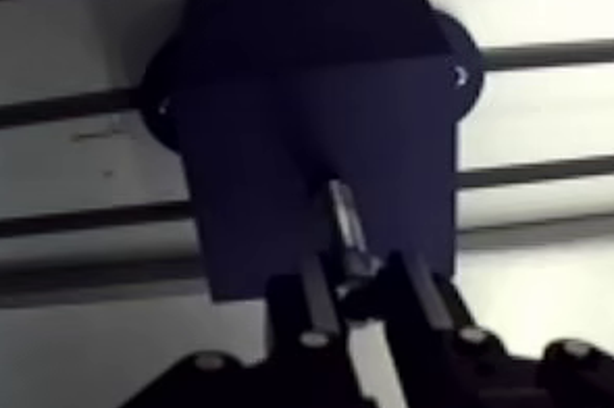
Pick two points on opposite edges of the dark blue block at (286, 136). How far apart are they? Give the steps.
Actual size ≈ 7.9 cm
Edge pixels: (171, 151), (466, 113)
Size in the image = √((466 − 171)² + (151 − 113)²) = 297 px
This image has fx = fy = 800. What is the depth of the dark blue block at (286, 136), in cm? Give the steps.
Distance from the camera = focal length × actual size ÷ size in the image = 800 × 7.9 ÷ 297 = 21.3 cm
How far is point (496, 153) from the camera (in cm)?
28.9
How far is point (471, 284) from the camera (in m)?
0.31
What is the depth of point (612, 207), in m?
0.30
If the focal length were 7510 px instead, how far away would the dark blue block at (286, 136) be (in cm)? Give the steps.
Distance from the camera = focal length × actual size ÷ size in the image = 7510 × 7.9 ÷ 297 = 199.8 cm
